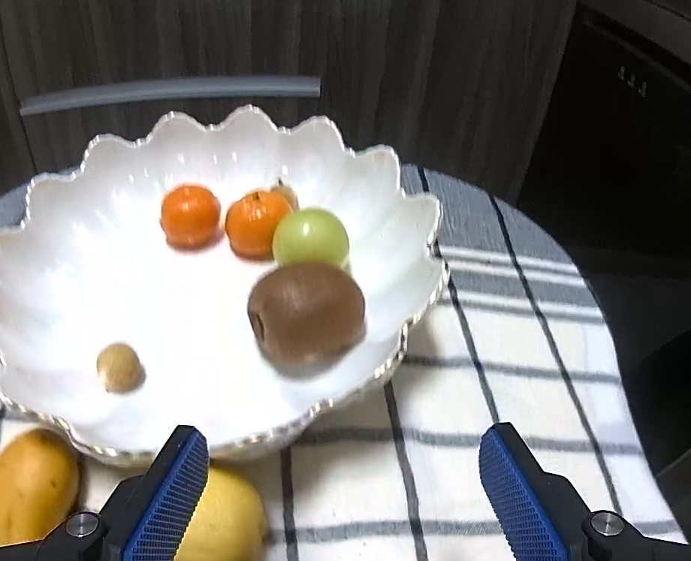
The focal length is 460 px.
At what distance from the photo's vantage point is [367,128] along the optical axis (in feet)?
2.612

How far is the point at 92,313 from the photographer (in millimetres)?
273

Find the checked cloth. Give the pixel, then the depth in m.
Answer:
(494, 390), 0.265 m

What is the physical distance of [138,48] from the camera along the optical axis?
652mm

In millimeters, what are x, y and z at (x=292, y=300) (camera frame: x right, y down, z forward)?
(-27, 10, 234)

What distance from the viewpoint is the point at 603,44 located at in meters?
0.536

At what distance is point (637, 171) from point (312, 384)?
51.3 centimetres

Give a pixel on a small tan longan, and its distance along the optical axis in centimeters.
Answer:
[119, 367], 22.6 centimeters

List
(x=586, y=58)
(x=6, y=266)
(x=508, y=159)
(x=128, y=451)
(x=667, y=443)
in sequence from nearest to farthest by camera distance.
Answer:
(x=128, y=451), (x=6, y=266), (x=667, y=443), (x=586, y=58), (x=508, y=159)

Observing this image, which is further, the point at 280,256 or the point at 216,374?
the point at 280,256

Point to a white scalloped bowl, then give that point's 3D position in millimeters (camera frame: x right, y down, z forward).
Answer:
(65, 285), at (-188, 1, 272)

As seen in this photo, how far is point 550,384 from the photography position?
0.886ft

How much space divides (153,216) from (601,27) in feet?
2.124

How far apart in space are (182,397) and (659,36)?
2.053 ft

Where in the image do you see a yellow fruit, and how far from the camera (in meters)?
(224, 529), 0.156 meters

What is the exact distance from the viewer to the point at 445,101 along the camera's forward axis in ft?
2.501

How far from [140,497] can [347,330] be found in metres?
0.168

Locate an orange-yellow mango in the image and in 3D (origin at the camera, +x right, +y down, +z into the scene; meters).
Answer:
(28, 487), at (-0.149, 0.094, 0.163)

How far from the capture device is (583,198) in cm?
64.1

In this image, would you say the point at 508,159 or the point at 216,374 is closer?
the point at 216,374

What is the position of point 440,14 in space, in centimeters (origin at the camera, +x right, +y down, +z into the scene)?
(15.2, -43.0, 64.8)

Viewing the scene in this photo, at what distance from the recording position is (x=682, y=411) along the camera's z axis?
0.412 metres

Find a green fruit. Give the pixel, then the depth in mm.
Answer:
(310, 238), 275 mm
